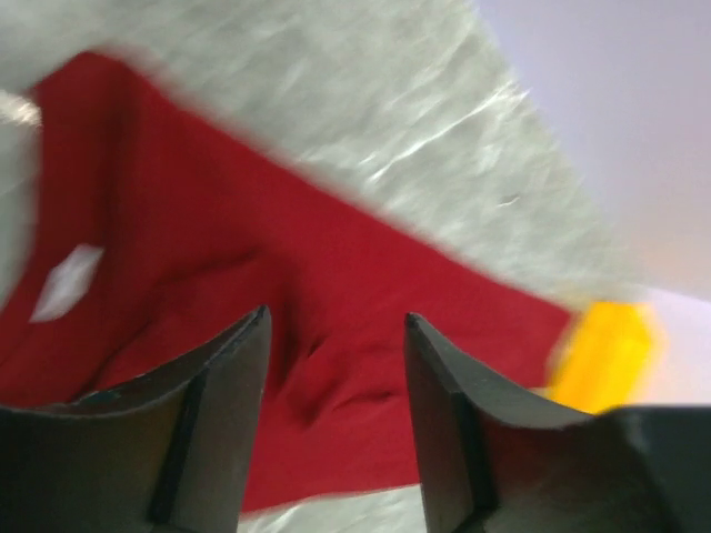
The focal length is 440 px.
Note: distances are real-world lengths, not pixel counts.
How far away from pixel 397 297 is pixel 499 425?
1.022 feet

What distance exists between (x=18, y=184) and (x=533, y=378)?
593mm

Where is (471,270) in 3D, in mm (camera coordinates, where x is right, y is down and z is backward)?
(115, 1, -427)

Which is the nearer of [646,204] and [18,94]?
[18,94]

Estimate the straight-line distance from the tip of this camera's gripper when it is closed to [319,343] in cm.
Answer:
18.0

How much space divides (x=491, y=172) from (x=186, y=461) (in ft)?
1.30

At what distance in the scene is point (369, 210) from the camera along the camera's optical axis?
325 millimetres

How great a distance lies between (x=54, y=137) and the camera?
7.56 inches

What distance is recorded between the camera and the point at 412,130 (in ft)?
1.09

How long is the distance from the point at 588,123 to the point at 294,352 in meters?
0.36

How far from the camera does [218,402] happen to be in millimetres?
97

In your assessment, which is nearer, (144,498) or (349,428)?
(144,498)

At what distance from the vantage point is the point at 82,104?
19.3 cm

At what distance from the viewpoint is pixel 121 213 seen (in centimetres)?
21.4

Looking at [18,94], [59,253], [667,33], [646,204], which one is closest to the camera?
[18,94]

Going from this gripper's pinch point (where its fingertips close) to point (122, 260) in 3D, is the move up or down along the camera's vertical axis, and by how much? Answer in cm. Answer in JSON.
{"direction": "up", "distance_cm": 2.2}

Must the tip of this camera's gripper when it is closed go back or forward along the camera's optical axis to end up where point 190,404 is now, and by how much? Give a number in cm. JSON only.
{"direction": "back", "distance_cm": 6.9}

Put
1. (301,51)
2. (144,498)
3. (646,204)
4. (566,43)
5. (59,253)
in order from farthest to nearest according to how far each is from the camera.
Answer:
(646,204)
(566,43)
(301,51)
(59,253)
(144,498)

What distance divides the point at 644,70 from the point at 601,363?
1.527 feet

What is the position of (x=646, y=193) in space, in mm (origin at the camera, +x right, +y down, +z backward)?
(346, -90, -510)

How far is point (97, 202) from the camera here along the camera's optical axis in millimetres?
208

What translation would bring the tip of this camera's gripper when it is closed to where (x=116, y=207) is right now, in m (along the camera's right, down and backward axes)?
(-0.111, -0.048, -0.063)

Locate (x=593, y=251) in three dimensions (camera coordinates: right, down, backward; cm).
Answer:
(35.3, -2.6, -63.6)

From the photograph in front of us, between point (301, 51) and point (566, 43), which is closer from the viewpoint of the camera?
point (301, 51)

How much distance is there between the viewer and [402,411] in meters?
0.43

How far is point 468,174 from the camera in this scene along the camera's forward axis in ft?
1.29

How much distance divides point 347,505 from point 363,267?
0.25 metres
